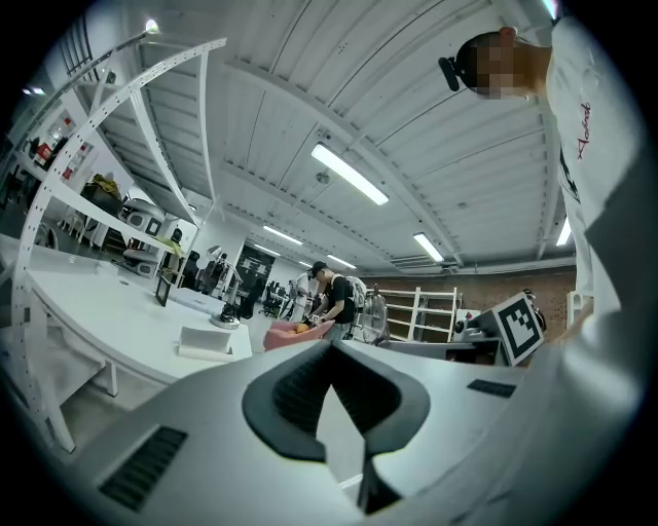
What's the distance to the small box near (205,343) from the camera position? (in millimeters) 379 mm.
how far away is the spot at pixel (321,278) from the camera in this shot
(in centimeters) 179.4 cm.
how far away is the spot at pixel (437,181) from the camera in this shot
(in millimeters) 1751 mm.
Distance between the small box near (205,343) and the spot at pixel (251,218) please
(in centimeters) 475.1 cm.
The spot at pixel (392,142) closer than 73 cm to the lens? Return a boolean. False
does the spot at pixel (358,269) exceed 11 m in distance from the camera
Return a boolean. False
